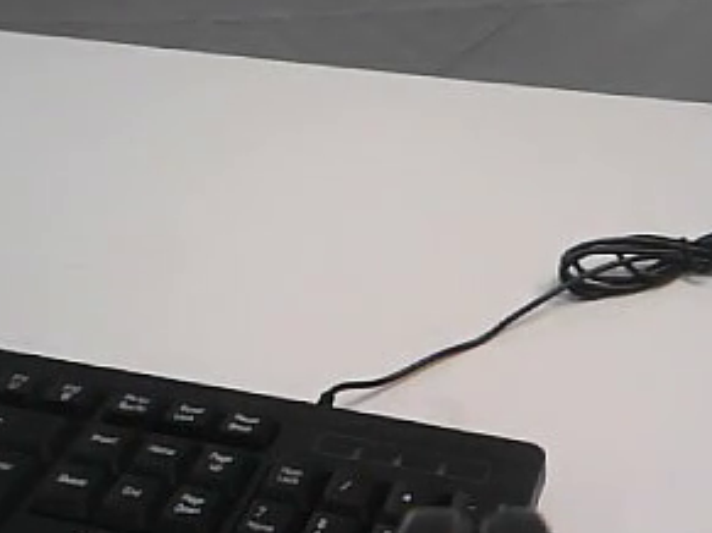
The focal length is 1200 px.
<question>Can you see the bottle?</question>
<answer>no</answer>
